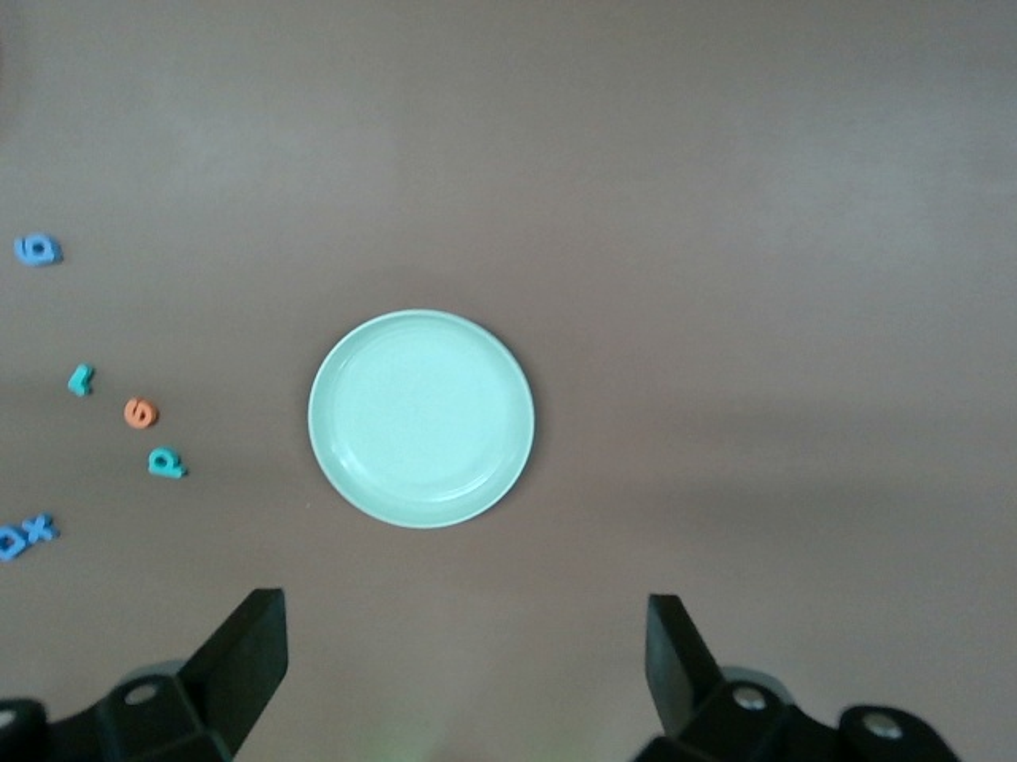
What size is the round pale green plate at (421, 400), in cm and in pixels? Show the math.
Real size ≈ 19.9 cm
Opposite edges: (309, 419), (533, 419)
Size in pixels = 533 − 309 = 224 px
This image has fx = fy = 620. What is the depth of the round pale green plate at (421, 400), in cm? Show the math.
Depth = focal length × real size / size in pixels = 620 × 19.9 / 224 = 55.1 cm
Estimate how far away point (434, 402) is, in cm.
55.7
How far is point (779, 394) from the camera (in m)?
0.553
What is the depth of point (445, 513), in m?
0.569
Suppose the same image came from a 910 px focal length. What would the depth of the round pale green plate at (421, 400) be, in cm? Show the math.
Depth = focal length × real size / size in pixels = 910 × 19.9 / 224 = 80.8 cm
